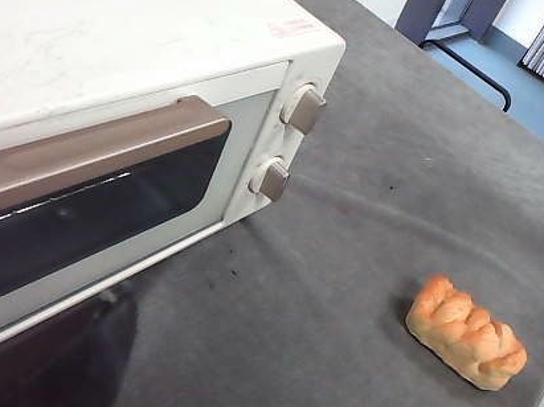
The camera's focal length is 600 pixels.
Edge to edge, how wide is the bread? (in centimeters)
approx. 5.8 centimeters

Say which is more distant from the camera: the oven or the bread.
the bread

Estimate, in the real 3D scene, the distance from the oven at (95, 62) to the bread at (466, 333). (in centimeters)
approx. 36.5 centimeters

